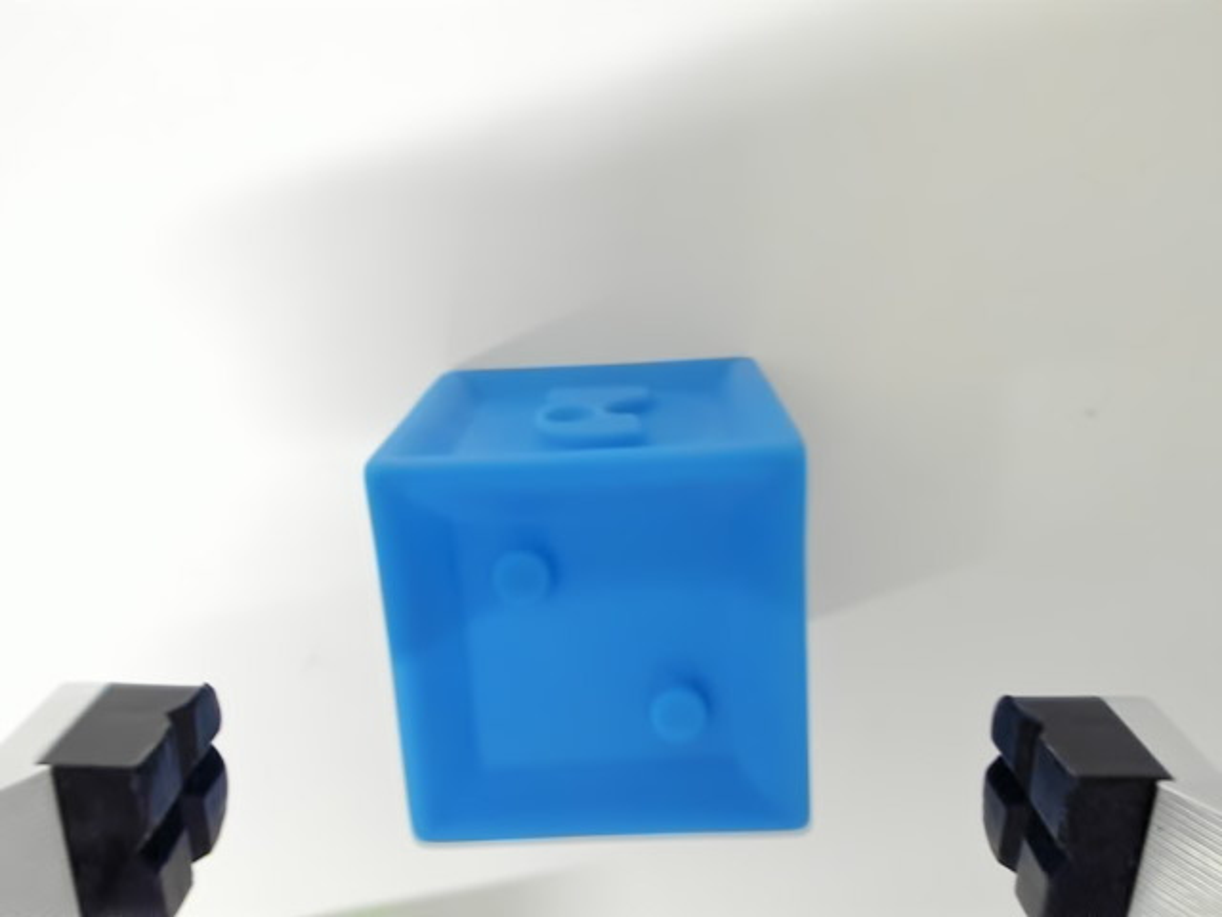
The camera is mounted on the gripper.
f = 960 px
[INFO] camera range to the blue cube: 11.5 cm.
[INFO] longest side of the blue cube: 7.1 cm.
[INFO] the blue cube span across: 5.0 cm.
